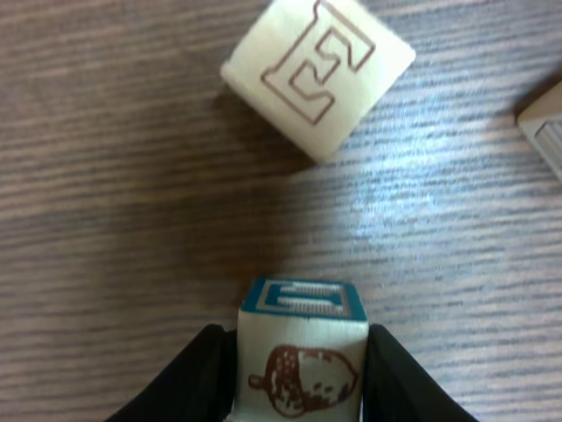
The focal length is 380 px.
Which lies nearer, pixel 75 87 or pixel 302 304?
pixel 302 304

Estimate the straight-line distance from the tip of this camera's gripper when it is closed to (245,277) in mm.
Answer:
28

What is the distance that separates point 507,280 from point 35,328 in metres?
0.149

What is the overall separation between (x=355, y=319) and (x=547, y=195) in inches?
2.76

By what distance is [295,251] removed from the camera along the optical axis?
11.5cm

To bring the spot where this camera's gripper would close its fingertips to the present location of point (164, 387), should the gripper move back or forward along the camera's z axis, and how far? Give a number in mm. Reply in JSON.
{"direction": "back", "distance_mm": 32}

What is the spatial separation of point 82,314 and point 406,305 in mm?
103

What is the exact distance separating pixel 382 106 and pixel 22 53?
10.8cm

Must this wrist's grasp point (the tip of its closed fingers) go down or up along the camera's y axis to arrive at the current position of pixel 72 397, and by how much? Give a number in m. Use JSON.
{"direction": "down", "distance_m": 0.028}

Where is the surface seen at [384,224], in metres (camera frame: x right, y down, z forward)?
(0.031, 0.004, 0.112)

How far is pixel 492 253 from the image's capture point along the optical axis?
11.1cm

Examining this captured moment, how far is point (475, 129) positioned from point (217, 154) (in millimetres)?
75

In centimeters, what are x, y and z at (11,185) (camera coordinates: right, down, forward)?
(-8.5, -0.8, 12.0)

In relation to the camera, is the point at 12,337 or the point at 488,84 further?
the point at 12,337

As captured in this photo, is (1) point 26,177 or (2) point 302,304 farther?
(1) point 26,177

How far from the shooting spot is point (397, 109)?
10.8 cm

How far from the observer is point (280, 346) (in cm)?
8.4

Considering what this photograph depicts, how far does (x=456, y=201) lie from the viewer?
0.360ft

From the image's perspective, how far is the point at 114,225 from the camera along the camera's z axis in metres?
0.118

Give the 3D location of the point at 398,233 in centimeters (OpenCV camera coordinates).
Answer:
(3.5, 0.7, 11.2)

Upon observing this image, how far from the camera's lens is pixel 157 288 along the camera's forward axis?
0.120m

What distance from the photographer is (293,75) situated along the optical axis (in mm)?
79

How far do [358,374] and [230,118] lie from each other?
0.250ft

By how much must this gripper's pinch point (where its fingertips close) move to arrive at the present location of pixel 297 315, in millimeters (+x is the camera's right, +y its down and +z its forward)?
(4, -10, -10)

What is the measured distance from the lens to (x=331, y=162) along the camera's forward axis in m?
0.111
